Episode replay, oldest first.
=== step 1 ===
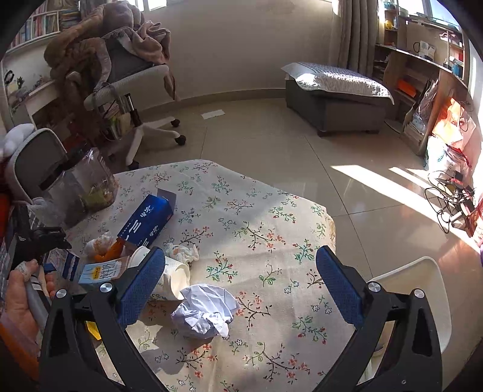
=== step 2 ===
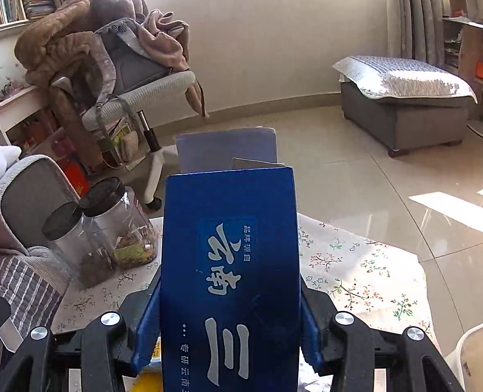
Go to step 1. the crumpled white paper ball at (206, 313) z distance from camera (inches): 6.1
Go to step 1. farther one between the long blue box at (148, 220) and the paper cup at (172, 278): long blue box
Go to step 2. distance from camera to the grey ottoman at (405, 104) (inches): 33.2
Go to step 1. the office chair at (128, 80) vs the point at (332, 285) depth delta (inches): 20.9
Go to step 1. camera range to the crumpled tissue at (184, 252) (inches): 10.2
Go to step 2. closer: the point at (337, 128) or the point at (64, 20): point at (64, 20)
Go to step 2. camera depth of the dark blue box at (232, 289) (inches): 3.5
